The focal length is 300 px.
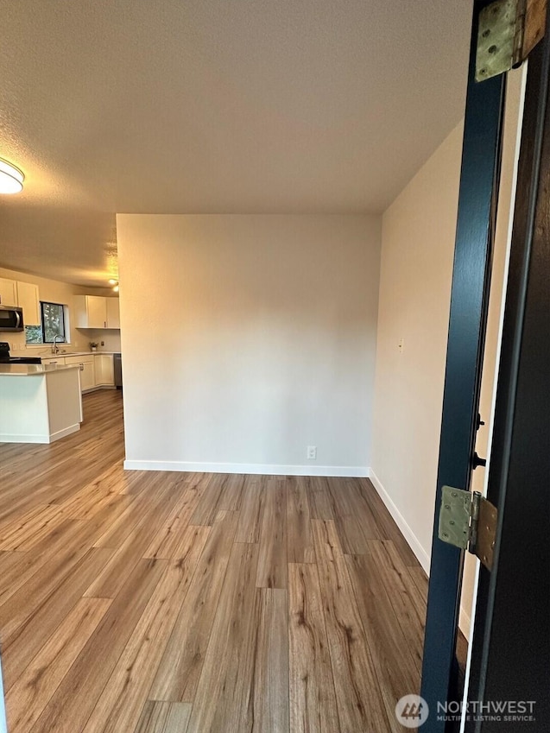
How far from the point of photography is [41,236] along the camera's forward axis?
3.46 m

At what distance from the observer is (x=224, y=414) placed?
9.63 feet

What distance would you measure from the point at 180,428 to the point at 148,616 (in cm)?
168

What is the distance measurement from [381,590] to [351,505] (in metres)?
0.84

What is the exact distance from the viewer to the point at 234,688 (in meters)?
1.14

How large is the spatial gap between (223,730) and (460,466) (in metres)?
1.25

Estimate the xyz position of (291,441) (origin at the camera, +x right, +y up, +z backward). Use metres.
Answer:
(0.16, -0.73, -2.94)

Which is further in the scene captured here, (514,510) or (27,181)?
(27,181)

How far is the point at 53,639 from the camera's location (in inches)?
52.1

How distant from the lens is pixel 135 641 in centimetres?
131

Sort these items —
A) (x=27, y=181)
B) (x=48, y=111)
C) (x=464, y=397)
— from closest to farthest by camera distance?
1. (x=464, y=397)
2. (x=48, y=111)
3. (x=27, y=181)

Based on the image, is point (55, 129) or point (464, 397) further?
point (55, 129)

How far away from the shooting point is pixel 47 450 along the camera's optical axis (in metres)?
3.58

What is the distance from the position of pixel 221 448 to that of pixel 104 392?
16.9 feet

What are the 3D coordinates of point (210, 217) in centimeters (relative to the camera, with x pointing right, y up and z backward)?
(-59, 136, -276)

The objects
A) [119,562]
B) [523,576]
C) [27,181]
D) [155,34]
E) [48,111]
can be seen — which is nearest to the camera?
[523,576]

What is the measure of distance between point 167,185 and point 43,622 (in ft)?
8.75

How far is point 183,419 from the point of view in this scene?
2966mm

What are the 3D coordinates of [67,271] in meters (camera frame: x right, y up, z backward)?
(-3.64, 1.67, -5.32)

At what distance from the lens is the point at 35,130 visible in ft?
5.31

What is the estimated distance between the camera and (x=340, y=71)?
4.05 feet

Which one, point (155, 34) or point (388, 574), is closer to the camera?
point (155, 34)

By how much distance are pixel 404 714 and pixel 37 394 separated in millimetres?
4421
